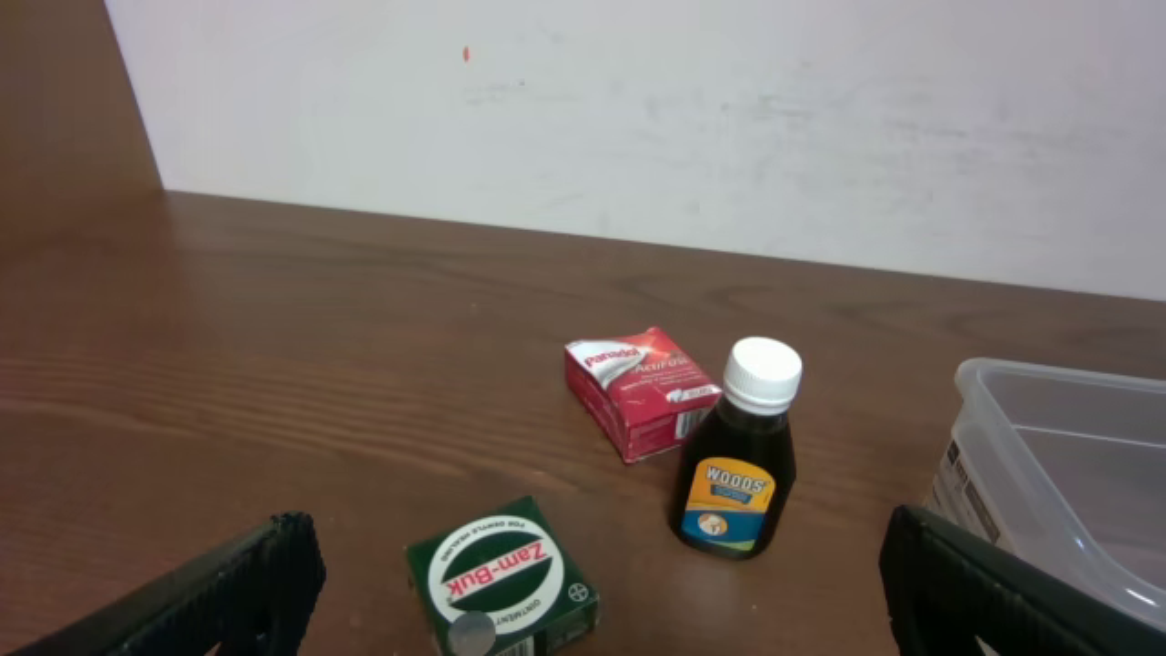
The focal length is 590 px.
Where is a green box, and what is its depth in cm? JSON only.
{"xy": [507, 594], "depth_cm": 23.8}
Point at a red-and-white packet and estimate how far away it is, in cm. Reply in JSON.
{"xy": [642, 385], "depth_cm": 34.8}
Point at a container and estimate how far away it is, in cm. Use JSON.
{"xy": [1083, 471], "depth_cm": 29.6}
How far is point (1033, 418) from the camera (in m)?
0.283
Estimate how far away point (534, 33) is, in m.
0.521
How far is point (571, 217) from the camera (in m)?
0.610
